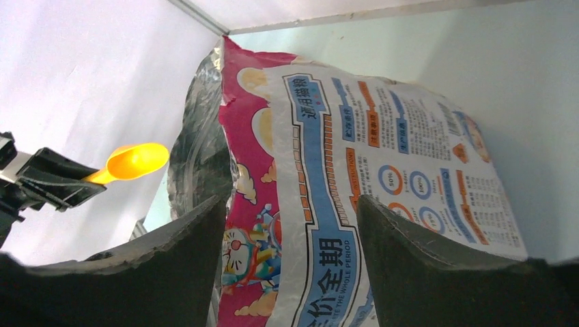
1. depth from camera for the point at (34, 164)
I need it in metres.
Its depth is about 0.506 metres.
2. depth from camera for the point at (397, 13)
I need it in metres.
Its depth is about 0.534 metres.
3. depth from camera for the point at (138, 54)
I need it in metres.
Its depth is about 0.888 metres.
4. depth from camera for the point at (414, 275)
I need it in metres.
Its depth is about 0.078 metres.
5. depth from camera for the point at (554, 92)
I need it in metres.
Its depth is about 0.342 metres.
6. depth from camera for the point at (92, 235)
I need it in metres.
Its depth is about 0.946 metres.
